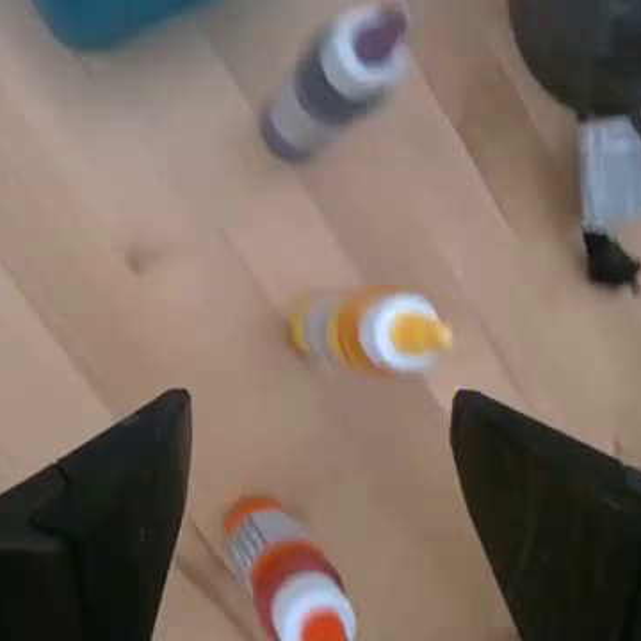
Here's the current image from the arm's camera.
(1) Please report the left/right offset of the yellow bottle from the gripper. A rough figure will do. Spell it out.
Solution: right: two centimetres
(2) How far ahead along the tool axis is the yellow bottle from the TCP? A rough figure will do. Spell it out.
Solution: ten centimetres
